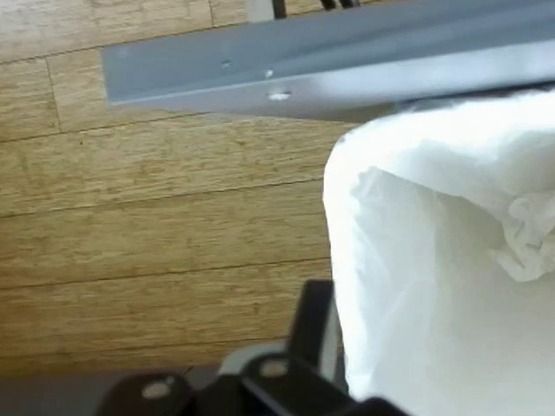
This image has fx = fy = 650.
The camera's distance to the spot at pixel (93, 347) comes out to 124 cm.
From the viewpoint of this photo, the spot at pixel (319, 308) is 14 cm away.
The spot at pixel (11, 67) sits 122 cm from the camera.
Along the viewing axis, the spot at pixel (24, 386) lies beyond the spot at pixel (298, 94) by 90 cm.
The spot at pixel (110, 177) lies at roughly 119 cm from the camera.
